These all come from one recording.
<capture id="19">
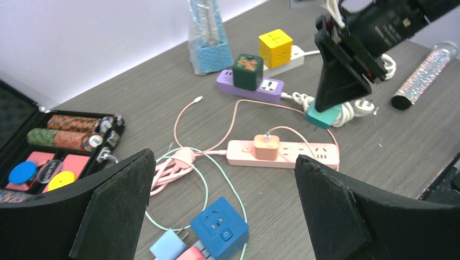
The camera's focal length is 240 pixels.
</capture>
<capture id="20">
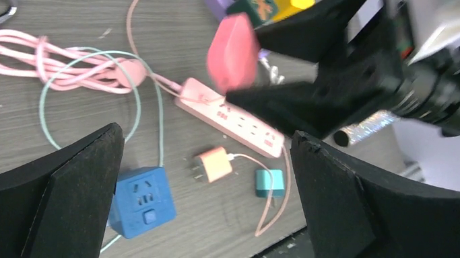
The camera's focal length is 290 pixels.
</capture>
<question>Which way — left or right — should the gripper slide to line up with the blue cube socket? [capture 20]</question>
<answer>Left</answer>
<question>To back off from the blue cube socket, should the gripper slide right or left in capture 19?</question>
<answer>Left</answer>
